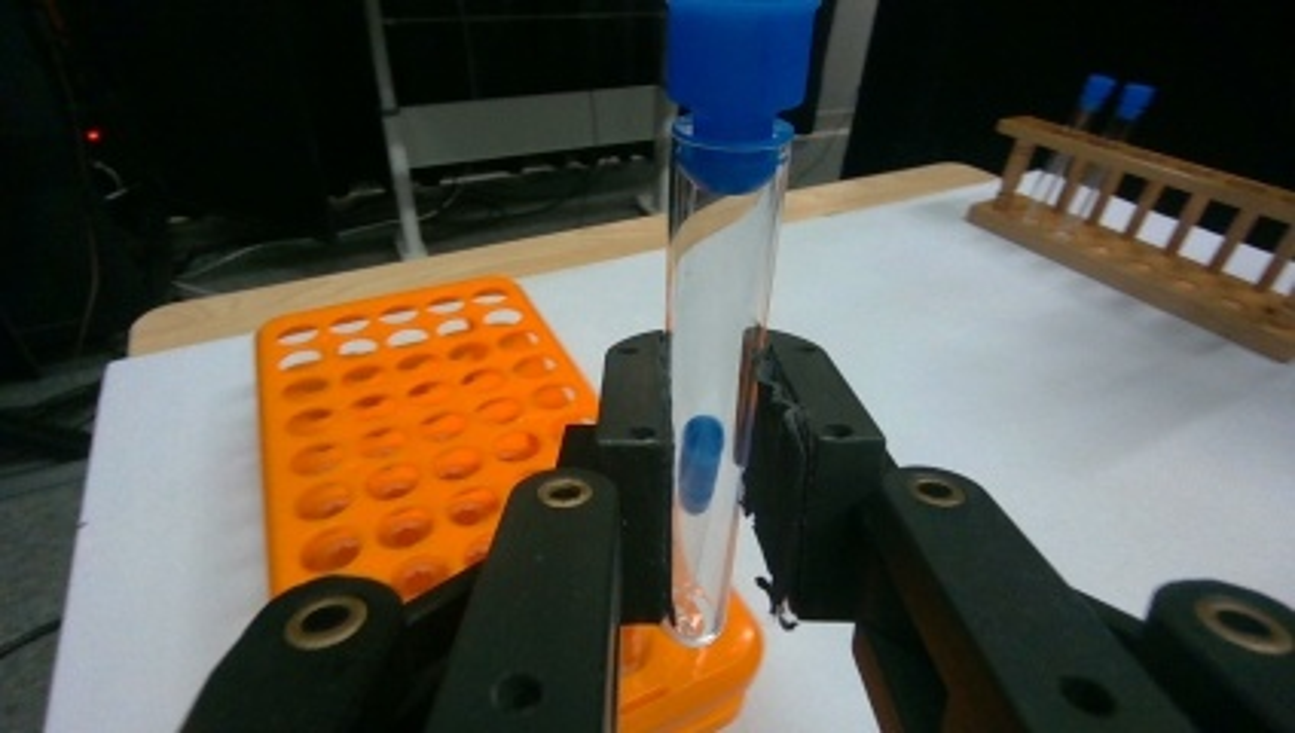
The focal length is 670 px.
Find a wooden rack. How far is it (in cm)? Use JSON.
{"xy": [1235, 303], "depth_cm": 44.1}
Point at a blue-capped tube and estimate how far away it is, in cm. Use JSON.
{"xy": [740, 38], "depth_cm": 5.8}
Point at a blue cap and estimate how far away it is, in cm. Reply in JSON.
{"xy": [1098, 83], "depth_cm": 47.5}
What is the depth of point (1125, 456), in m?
0.33
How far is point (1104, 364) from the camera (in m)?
0.40
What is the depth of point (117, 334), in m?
1.25
